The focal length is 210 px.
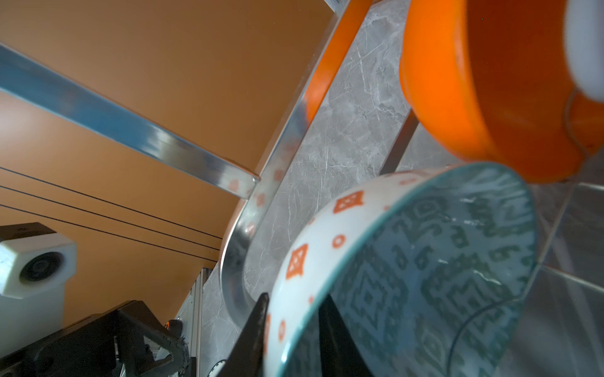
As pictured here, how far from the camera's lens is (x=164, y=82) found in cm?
42.4

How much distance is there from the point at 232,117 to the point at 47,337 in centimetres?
41.6

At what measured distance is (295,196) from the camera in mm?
363

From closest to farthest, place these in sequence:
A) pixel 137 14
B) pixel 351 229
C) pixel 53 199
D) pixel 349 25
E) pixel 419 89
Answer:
pixel 351 229
pixel 419 89
pixel 349 25
pixel 137 14
pixel 53 199

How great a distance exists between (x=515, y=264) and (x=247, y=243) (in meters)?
0.12

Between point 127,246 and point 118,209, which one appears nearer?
point 118,209

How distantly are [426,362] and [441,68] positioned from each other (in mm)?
128

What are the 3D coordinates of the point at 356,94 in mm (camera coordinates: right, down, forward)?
(98, -131, 337)

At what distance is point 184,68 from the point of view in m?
0.43

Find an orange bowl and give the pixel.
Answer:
(473, 82)

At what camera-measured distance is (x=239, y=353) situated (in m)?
0.06

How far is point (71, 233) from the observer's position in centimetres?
46.8

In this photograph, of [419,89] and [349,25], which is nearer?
[419,89]

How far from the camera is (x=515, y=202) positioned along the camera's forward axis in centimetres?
8.2

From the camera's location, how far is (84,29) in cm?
36.1

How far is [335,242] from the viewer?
0.201 ft

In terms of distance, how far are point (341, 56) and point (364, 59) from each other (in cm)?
30.5

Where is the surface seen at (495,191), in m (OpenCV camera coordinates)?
(0.077, 0.003, 0.081)
